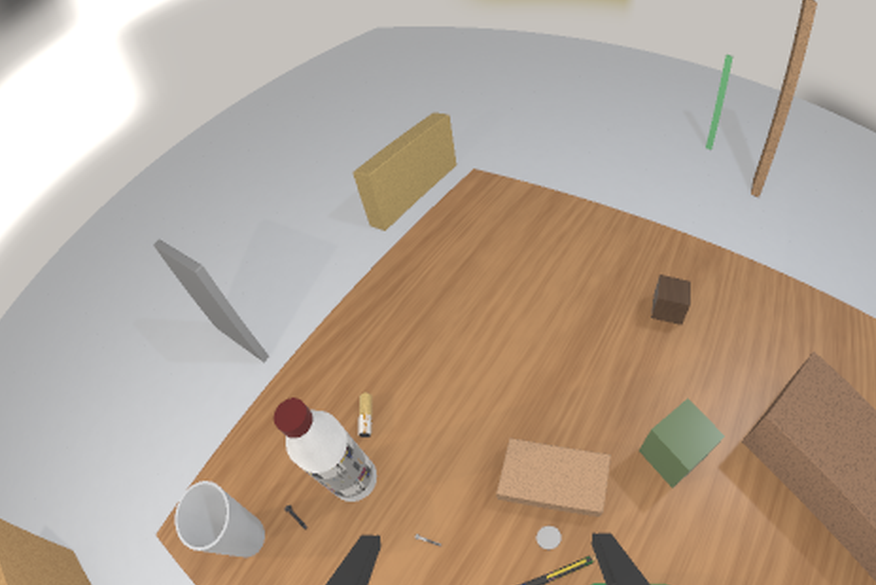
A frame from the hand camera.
- TCP to the pencil, side/vertical/depth components, in centimeters? Roughly is fine.
- Looks like 5 centimetres right, 18 centimetres down and 19 centimetres forward.
- Looking at the wrist feed, should the fingers be moved up or down to point at the spot at (543, 334)?
- Direction: up.
- How far forward is the bottle, measured from the fingertips along where the gripper points, in centimeters? Roughly is fine.
- 19 centimetres ahead.
- how far forward must the claw go to be level with the coin
Give it in centimeters. Roughly is fine.
- The coin: 22 centimetres.
- Where does the bottle sit laterally compared with the fingertips, in centimeters? Roughly is fine.
- For the bottle: 13 centimetres left.
- How much left-right adjustment before the fingers are lined up with the cube seen at (680, 442), in centimeters? Roughly is fine.
- 18 centimetres right.
- Would the gripper have to move left or right to meet the coin?
- Pretty sure it's right.
